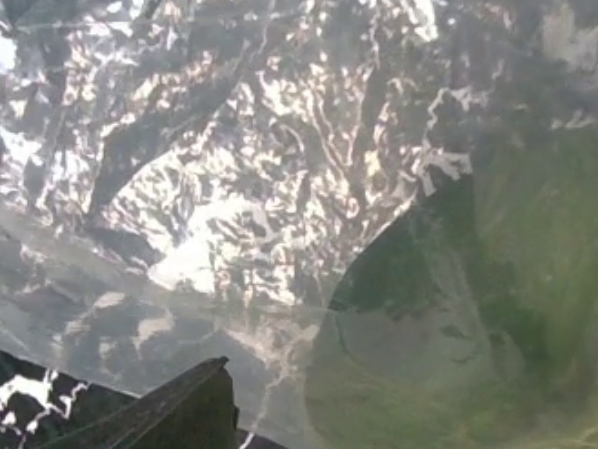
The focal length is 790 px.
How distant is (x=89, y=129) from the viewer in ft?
0.819

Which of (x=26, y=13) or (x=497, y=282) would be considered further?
(x=26, y=13)

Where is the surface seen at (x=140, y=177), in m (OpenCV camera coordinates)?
(-0.046, -0.014, 0.248)

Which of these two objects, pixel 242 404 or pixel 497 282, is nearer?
pixel 497 282

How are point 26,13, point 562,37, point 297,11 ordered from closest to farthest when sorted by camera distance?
point 562,37 < point 297,11 < point 26,13

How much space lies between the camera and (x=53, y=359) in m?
0.276

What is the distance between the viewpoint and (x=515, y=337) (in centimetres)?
20.8

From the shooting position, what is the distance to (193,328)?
0.256 metres

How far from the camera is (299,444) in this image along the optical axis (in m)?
0.254

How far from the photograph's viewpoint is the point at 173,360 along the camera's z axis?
0.858ft

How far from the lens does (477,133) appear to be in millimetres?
212

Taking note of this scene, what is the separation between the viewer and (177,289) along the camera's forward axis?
0.254 m

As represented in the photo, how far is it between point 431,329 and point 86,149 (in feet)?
0.383

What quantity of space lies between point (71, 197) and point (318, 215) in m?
0.079

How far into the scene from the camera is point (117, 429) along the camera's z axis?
4.31 inches

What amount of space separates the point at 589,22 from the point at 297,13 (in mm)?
78

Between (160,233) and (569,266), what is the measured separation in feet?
0.404

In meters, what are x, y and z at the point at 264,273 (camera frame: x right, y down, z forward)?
(-0.010, 0.015, 0.243)

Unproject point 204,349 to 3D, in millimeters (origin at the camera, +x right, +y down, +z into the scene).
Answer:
(-29, 40, 257)

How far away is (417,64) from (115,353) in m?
0.136

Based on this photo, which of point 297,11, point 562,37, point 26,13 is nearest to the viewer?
point 562,37

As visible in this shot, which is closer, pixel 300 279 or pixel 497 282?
pixel 497 282
